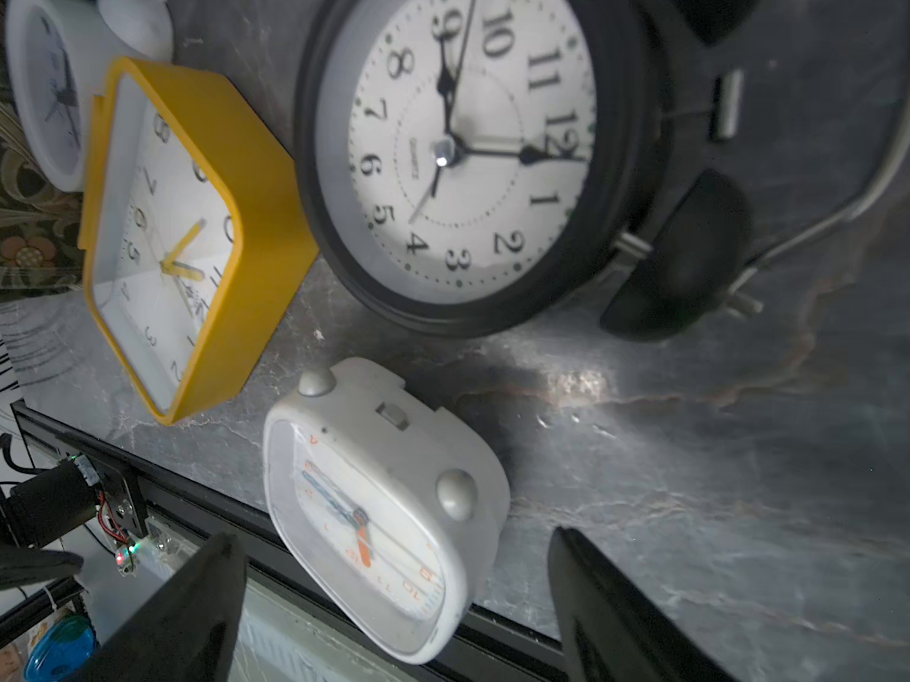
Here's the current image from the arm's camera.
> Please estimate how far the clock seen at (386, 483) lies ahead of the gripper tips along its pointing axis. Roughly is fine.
2 cm
